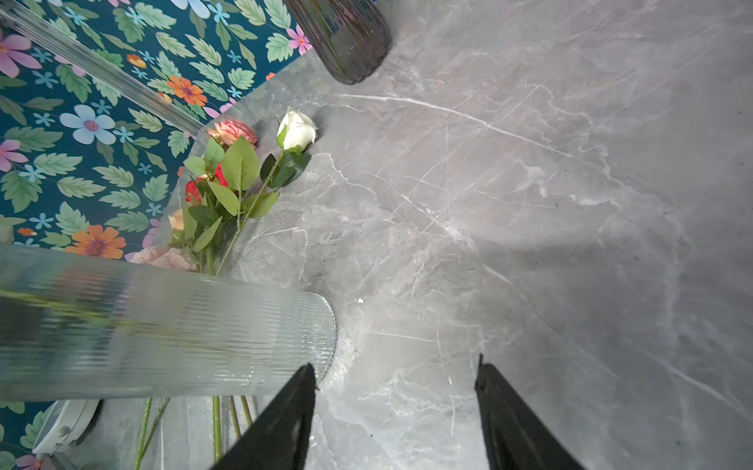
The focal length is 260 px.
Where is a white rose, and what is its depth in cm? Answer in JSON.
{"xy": [302, 129], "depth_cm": 36.3}
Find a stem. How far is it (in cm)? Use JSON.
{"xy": [147, 407], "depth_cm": 35.0}
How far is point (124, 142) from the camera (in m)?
0.672
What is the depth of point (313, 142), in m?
0.386
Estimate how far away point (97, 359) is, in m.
0.133
